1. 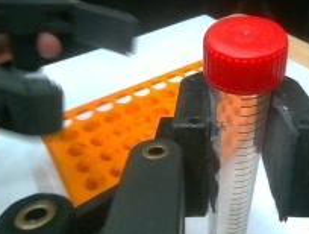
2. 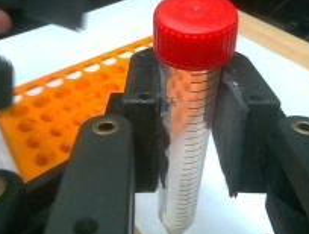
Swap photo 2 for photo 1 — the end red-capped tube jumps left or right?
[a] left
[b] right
[b] right
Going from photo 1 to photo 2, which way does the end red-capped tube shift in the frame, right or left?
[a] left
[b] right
[a] left
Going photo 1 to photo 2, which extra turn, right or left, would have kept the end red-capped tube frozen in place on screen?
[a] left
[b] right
[a] left
